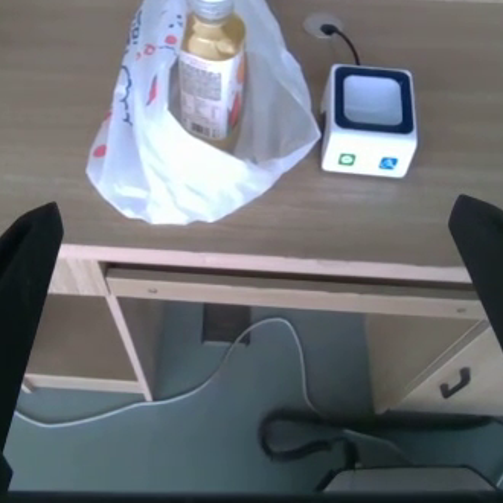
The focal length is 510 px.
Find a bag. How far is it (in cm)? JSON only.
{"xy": [171, 182], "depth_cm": 47.5}
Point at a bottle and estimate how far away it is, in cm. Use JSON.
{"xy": [212, 48], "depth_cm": 48.6}
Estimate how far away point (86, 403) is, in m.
1.131
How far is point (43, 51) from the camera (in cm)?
69.4
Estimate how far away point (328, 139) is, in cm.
54.8
